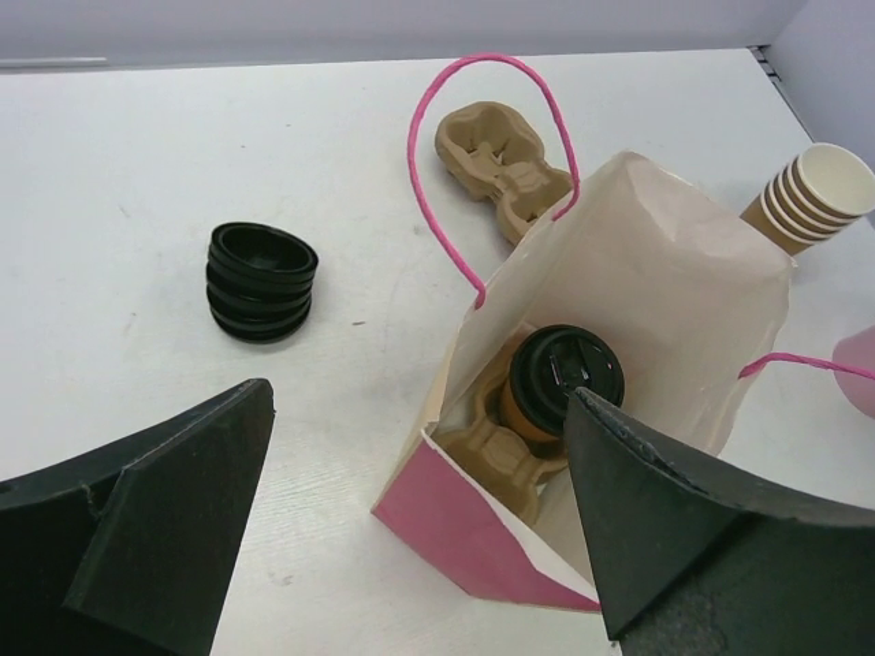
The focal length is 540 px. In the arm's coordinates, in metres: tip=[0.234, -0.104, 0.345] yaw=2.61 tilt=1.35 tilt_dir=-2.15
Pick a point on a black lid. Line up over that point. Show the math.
Black lid: at (563, 358)
Spot straight below the gripper: (351, 528)
Offset right in the picture ≈ 0.141 m
Offset up in the picture ≈ 0.112 m
Picture right, in the arm's axes = (cos(yaw), sin(yaw)) = (cos(2.61), sin(2.61)) = (-0.862, 0.507)
Picture up, in the arm's axes = (-sin(yaw), cos(yaw)) = (-0.507, -0.862)
Move = offset right × picture right + offset up × picture up = 0.141 × (-0.862, 0.507) + 0.112 × (-0.507, -0.862) = (-0.178, -0.025) m
Target = tip + move = (0.234, -0.104) + (-0.178, -0.025) = (0.056, -0.129) m
Distance to move = √((-0.178)² + (-0.025)²) = 0.180 m
Lined up before the move (within 0.02 m)? 0.180 ≥ 0.02, so no
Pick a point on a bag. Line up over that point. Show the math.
Bag: at (645, 265)
Spot straight below the gripper: (351, 528)
Offset right in the picture ≈ 0.165 m
Offset up in the picture ≈ 0.143 m
Picture right, in the arm's axes = (cos(yaw), sin(yaw)) = (cos(2.61), sin(2.61)) = (-0.862, 0.507)
Picture up, in the arm's axes = (-sin(yaw), cos(yaw)) = (-0.507, -0.862)
Move = offset right × picture right + offset up × picture up = 0.165 × (-0.862, 0.507) + 0.143 × (-0.507, -0.862) = (-0.215, -0.040) m
Target = tip + move = (0.234, -0.104) + (-0.215, -0.040) = (0.019, -0.144) m
Distance to move = √((-0.215)² + (-0.040)²) = 0.219 m
Lined up before the move (within 0.02 m)? 0.219 ≥ 0.02, so no
